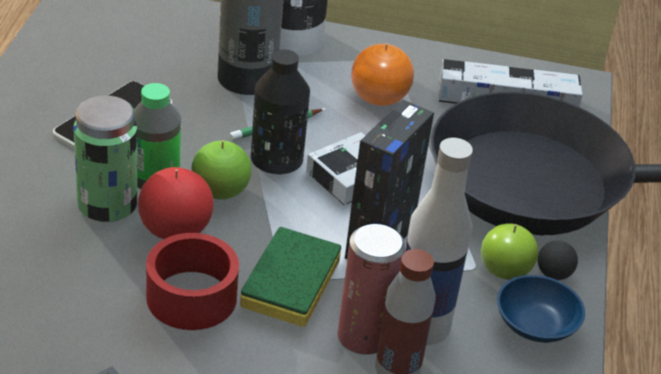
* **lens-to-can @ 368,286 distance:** 122 cm
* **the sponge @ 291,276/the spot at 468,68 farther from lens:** the spot at 468,68
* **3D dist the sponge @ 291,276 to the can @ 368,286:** 13 cm
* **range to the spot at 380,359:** 125 cm
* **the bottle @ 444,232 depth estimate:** 121 cm
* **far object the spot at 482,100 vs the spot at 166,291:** the spot at 482,100
